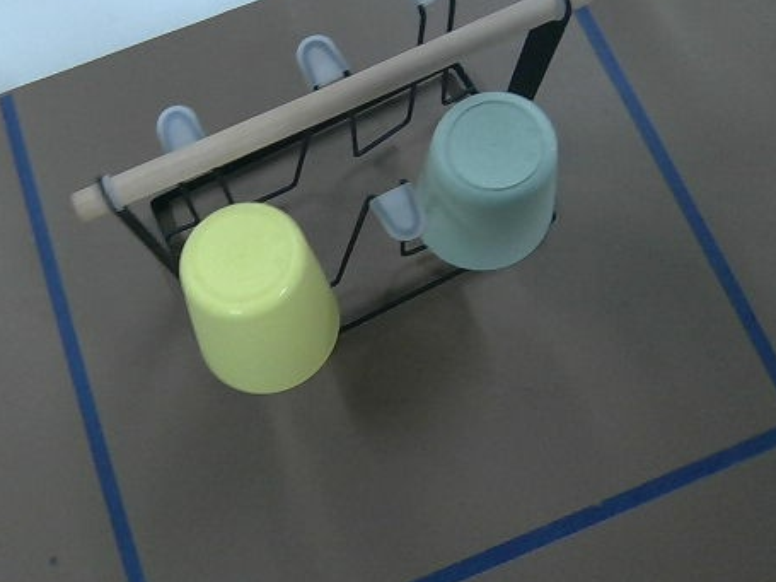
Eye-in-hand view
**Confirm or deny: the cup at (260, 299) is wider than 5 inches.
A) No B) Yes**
A)

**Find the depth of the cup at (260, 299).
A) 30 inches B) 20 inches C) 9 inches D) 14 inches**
D)

